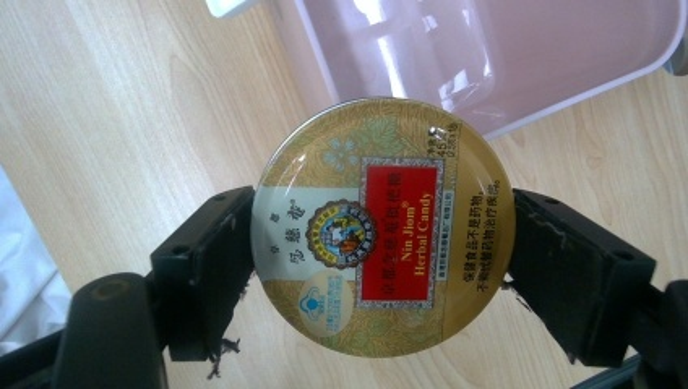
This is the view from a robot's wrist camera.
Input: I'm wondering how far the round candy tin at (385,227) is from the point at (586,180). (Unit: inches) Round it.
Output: It's about 11 inches.
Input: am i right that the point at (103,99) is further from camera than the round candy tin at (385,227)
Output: yes
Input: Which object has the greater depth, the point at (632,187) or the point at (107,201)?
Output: That's the point at (632,187).
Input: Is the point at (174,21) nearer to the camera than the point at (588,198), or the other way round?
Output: The point at (174,21) is closest.
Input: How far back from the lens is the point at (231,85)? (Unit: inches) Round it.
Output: The point at (231,85) sits about 10 inches away.
